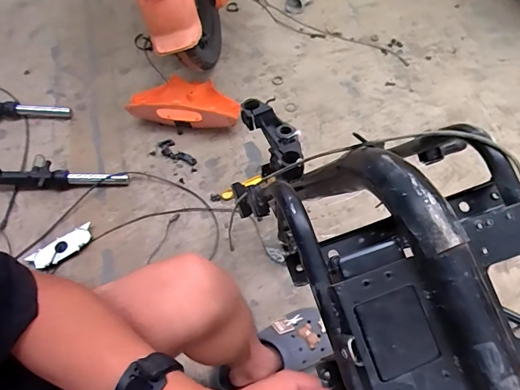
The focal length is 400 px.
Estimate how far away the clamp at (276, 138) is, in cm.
63.8
